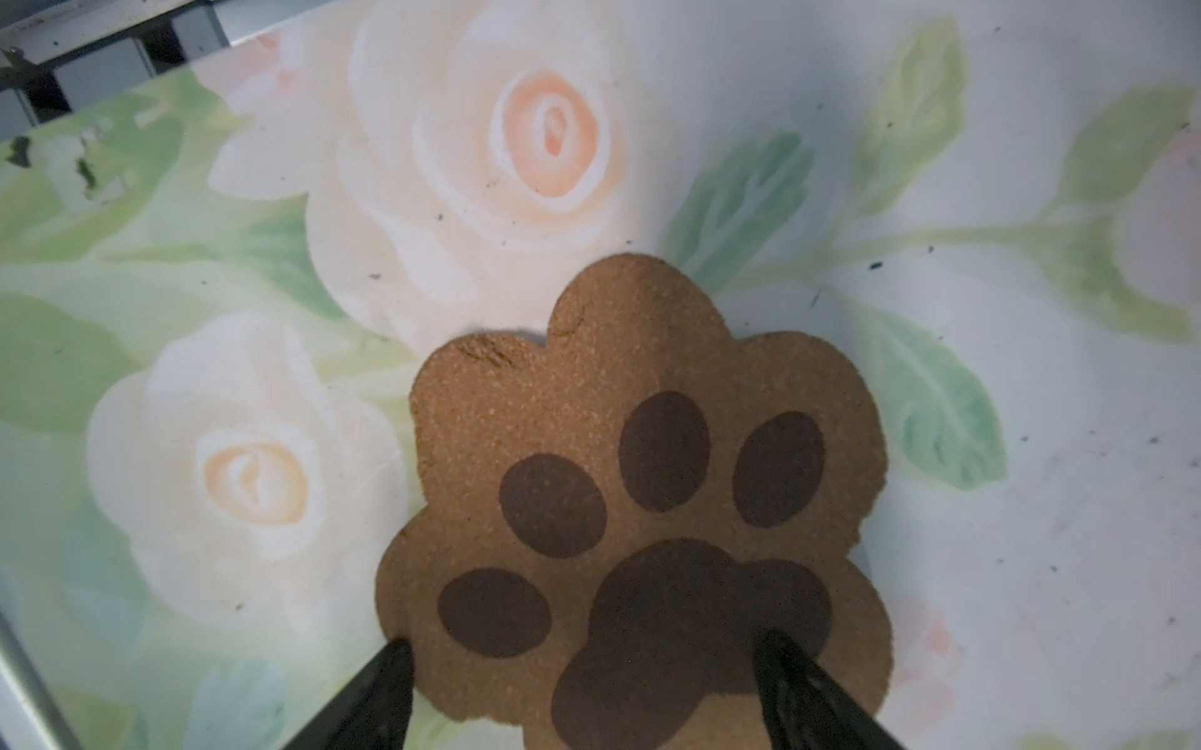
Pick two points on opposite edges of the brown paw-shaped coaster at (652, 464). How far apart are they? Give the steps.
Actual size ≈ 10.1 cm
Edge pixels: (428, 502), (872, 502)
Size in pixels = 872 - 428 = 444 px
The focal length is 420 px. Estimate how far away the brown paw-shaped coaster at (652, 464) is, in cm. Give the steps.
Distance = focal length * actual size / size in pixels = 420 * 10.1 / 444 = 9.6 cm
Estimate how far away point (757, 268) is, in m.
0.095
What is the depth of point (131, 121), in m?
0.082
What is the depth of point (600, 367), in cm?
8.9
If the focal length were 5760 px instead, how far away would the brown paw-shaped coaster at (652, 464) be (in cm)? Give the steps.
Distance = focal length * actual size / size in pixels = 5760 * 10.1 / 444 = 131.0 cm
